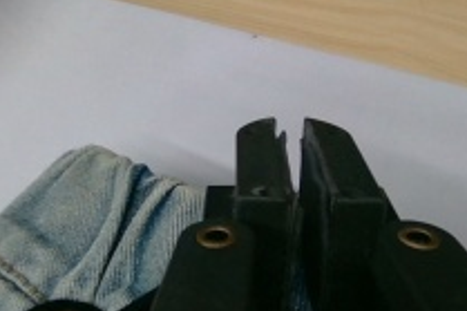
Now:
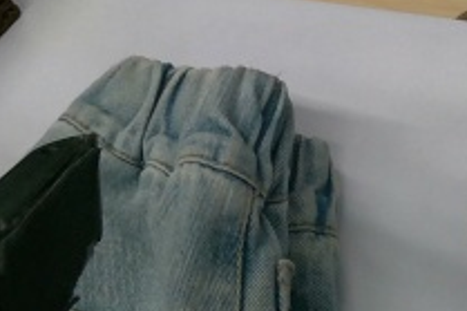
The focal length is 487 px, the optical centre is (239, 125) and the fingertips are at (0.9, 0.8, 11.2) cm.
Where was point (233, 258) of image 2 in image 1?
out of view
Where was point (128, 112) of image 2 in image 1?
[76, 242]
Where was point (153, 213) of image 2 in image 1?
out of view
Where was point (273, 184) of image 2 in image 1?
out of view
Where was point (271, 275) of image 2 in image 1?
out of view
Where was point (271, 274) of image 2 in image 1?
out of view
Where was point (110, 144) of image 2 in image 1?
[45, 296]
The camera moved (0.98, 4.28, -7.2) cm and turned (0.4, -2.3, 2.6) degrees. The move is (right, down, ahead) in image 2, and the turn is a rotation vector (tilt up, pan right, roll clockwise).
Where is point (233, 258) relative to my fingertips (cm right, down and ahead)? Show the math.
Same point in image 1: out of view, so can't triangulate
Depth ≈ 15.0 cm
Right of the camera = (x - centre x) × depth / focal length = (233 - 239) × 15.0 / 487 = -0.2 cm
Down from the camera = (y - centre y) × depth / focal length = (258 - 125) × 15.0 / 487 = 4.1 cm
From the fingertips = (right, down, depth) - fingertips = (-0.2, 4.1, 15.0) - (0.9, 0.8, 11.2) = (-1.1, 3.3, 3.8) cm
Between the fingers? no
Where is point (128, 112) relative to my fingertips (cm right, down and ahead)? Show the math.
Same point in image 1: (76, 242)
Lens distortion: small
With the camera's turn undone = (76, 242) rotated by (-0.4, 2.3, -2.6) degrees = (103, 251)
Parallax in y = 251 - 112 = 139 px
Pixels from centre = 251 - 125 = 126 px
Depth = (focal length × move down - pixels from centre × move ahead) / parallax = (487 × 4.28 - 126 × (-7.2)) / 139 = (2084.36 - (-907.2)) / 139 = 2991.56 / 139 = 21.5 cm
Right of the camera = (x - centre x) × depth / focal length = (128 - 239) × 21.5 / 487 = -4.9 cm
Down from the camera = (y - centre y) × depth / focal length = (112 - 125) × 21.5 / 487 = -0.6 cm
From the fingertips = (right, down, depth) - fingertips = (-4.9, -0.6, 21.5) - (0.9, 0.8, 11.2) = (-5.8, -1.4, 10.3) cm
Between the fingers? no
